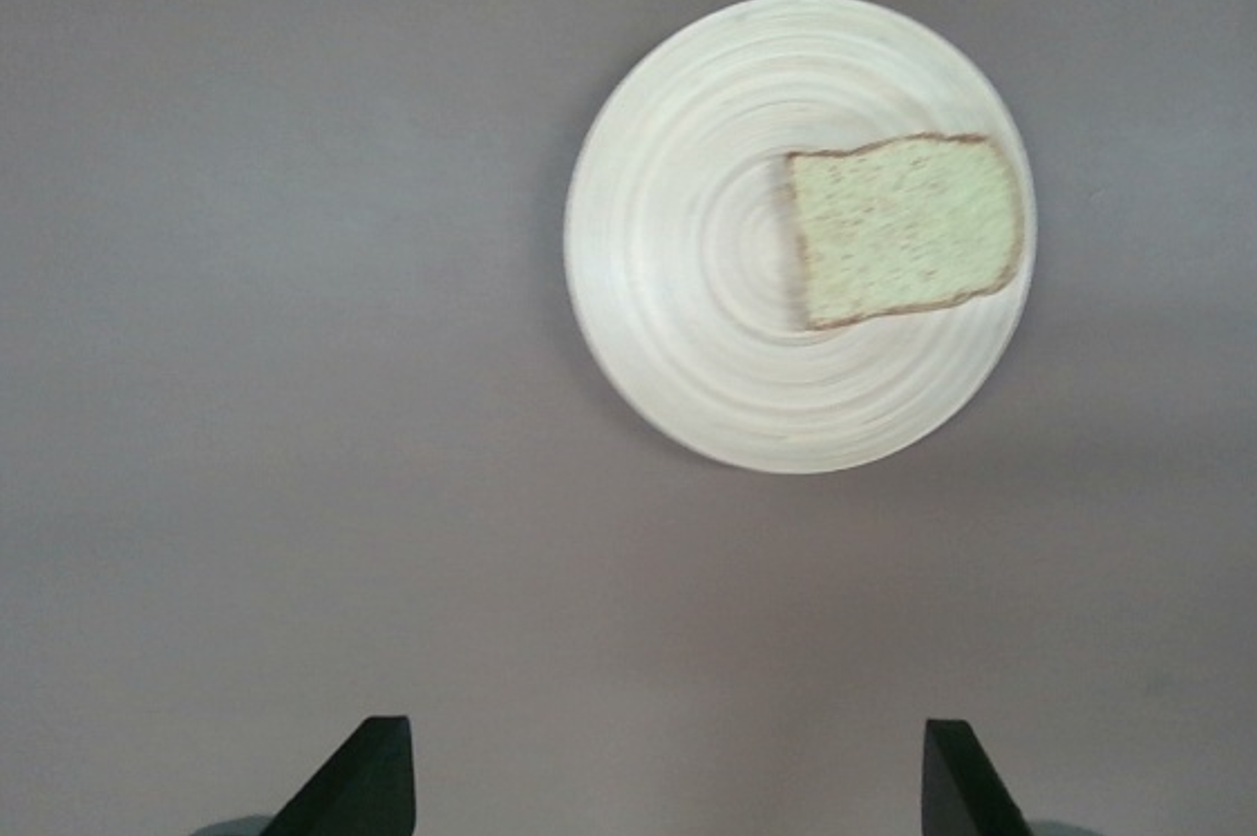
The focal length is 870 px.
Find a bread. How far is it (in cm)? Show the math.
Position in the image: (911, 220)
Edge pixels: (799, 242), (1020, 209)
Span in pixels = √((1020 - 799)² + (242 - 209)²) = 223 px
Actual span ≈ 14.0 cm
Distance = focal length × actual span / span in pixels = 870 × 14.0 / 223 = 54.6 cm
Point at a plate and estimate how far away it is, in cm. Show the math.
Position in the image: (683, 264)
Edge pixels: (566, 233), (1034, 233)
Span in pixels = 1034 - 566 = 468 px
Actual span ≈ 30.1 cm
Distance = focal length × actual span / span in pixels = 870 × 30.1 / 468 = 56.0 cm
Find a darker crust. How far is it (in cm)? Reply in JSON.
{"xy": [922, 137], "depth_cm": 54.7}
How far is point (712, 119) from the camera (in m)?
0.56
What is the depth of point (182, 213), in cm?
57.5
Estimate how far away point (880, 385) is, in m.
0.59
